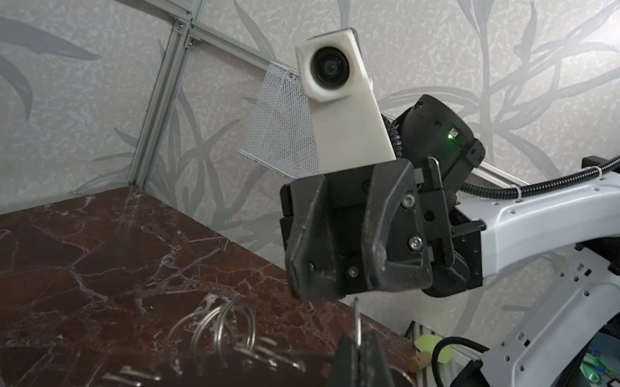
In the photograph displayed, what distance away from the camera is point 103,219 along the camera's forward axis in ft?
2.132

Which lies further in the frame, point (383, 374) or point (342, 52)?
point (342, 52)

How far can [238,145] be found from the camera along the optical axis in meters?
0.781

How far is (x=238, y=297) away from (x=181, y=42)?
0.531 m

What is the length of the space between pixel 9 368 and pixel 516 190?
0.553 m

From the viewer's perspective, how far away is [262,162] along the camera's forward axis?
2.100 ft

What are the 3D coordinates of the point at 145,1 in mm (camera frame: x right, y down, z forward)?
(-311, -350, 650)

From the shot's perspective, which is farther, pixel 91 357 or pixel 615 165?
pixel 91 357

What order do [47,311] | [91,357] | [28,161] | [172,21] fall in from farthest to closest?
[172,21] → [28,161] → [47,311] → [91,357]

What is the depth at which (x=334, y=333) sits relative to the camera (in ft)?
1.982

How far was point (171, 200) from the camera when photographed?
856 millimetres

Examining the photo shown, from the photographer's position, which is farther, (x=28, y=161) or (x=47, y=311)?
(x=28, y=161)

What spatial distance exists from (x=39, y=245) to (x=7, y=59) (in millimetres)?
256

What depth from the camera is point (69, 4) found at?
0.550 m

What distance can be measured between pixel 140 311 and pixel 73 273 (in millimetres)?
110

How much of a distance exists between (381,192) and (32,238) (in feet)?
1.966

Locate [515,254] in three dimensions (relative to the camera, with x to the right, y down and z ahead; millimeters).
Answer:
(195, 54, 280)

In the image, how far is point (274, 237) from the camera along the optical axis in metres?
0.796

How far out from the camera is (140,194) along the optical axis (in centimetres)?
77.7

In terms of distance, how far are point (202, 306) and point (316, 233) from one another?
0.453 m

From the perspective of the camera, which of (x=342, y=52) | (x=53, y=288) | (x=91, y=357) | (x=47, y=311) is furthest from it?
(x=53, y=288)

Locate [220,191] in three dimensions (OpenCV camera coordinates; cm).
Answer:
(-20.8, -0.7, 81.5)

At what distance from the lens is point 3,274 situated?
0.484 meters
